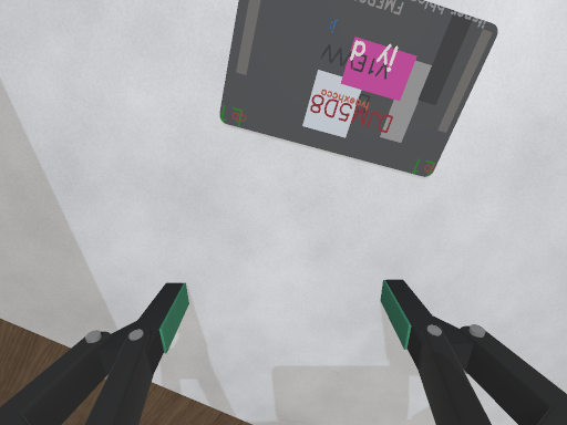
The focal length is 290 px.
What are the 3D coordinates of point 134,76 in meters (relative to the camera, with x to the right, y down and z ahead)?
(-0.052, -0.048, 0.101)

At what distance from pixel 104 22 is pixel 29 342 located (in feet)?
4.169

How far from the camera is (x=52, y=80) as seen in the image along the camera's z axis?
0.331ft

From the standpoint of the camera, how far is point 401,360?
0.503 feet

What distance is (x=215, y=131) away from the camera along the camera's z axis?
0.108 meters

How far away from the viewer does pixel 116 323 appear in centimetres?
14.2

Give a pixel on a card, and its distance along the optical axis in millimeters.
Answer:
(354, 75), 100 millimeters

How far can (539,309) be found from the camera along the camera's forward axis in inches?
5.56

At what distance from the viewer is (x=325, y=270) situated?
0.432ft

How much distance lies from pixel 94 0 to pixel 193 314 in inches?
5.10

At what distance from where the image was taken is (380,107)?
10.4 centimetres

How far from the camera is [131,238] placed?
12.4 centimetres

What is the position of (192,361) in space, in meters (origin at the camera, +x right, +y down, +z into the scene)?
(-0.049, 0.079, 0.152)
